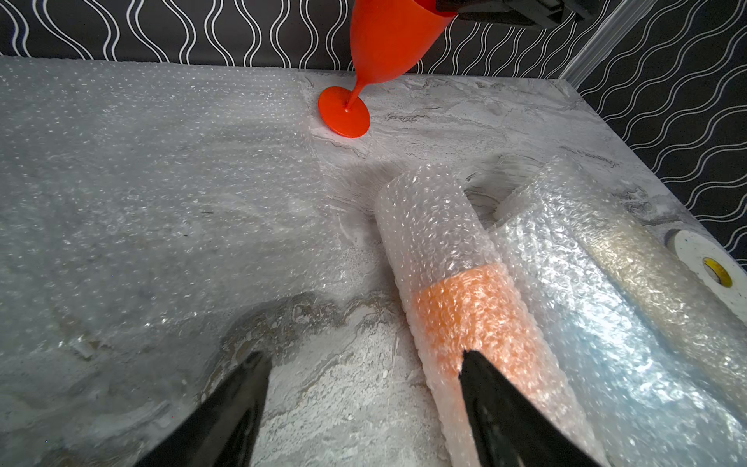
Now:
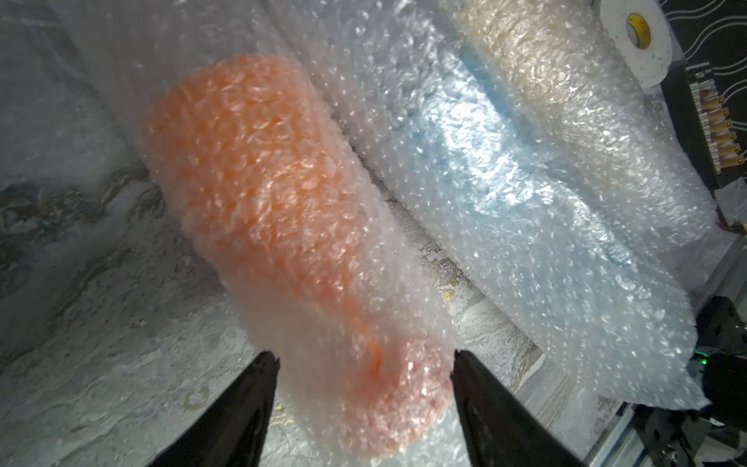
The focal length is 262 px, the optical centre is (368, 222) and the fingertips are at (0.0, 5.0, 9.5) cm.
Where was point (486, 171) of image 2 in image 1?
[638, 366]
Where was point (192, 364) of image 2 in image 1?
out of view
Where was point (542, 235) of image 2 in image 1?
[699, 437]
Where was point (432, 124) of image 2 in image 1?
[593, 322]
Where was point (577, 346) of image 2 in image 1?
out of view
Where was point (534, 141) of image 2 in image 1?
[672, 352]
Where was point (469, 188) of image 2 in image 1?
[624, 375]
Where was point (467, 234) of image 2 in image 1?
[621, 417]
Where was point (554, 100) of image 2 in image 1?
[671, 321]
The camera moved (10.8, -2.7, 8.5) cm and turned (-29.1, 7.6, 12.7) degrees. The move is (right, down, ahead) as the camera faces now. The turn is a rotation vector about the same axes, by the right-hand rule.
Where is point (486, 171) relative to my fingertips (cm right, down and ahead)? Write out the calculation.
Match in image 1: (638, 366)
Lens distortion: small
Corrected for the turn = (638, 366) rotated by (29.1, -7.6, -12.7) degrees = (566, 168)
Shift in x = 566 - 486 = 80 px
Pixels from centre = 566 - 368 = 198 px
Depth = (focal length * move right - pixels from centre * move ahead) / shift = (262 * 10.8 - 198 * 8.5) / 80 = (2829.6 - 1683) / 80 = 1146.6 / 80 = 14.3 cm
Right of the camera ~ 6.5 cm
Down from the camera ~ -2.6 cm
Offset = (right, down, depth) - fingertips = (6.5, -2.6, 14.3) - (0.0, 5.0, 9.5) = (6.5, -7.6, 4.8) cm
Between the fingers? no
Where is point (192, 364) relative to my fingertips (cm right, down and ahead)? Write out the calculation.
Match in image 1: out of view, so can't triangulate
Estimated depth ~ 15.9 cm
Right of the camera ~ -10.7 cm
Down from the camera ~ 8.1 cm
Offset = (right, down, depth) - fingertips = (-10.7, 8.1, 15.9) - (0.0, 5.0, 9.5) = (-10.7, 3.1, 6.4) cm
Between the fingers? no
